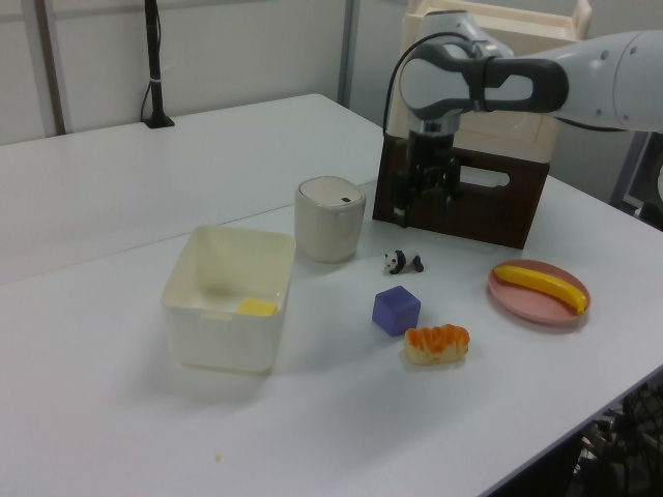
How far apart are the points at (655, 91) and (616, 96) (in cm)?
4.3
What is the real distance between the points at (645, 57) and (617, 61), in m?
0.030
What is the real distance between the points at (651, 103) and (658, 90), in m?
0.015
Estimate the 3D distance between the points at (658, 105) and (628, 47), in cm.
7.5
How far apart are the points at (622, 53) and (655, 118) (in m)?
0.080
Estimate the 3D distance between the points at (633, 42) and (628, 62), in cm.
2.6
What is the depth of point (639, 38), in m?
0.680
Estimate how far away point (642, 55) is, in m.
0.664
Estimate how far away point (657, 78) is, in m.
0.649
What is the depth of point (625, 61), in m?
0.677
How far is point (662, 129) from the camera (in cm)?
68.6
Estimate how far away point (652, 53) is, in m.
0.658
